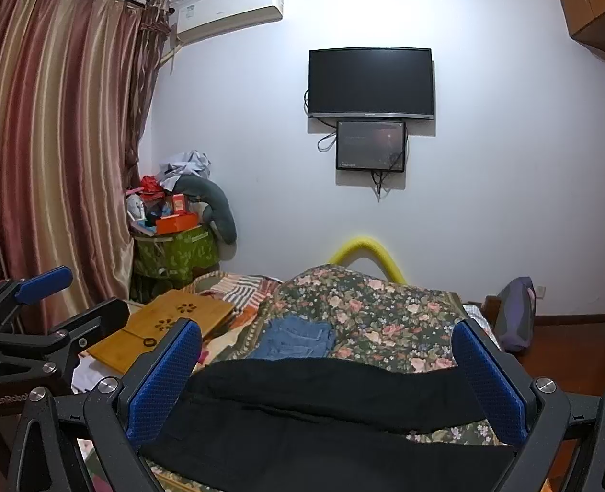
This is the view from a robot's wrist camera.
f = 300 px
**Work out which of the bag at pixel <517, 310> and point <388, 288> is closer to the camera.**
point <388, 288>

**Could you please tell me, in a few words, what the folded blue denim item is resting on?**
The floral bedding

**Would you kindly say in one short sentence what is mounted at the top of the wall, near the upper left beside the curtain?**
It is a white air conditioner.

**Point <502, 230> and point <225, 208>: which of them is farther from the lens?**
point <225, 208>

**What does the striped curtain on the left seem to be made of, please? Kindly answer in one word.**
Fabric

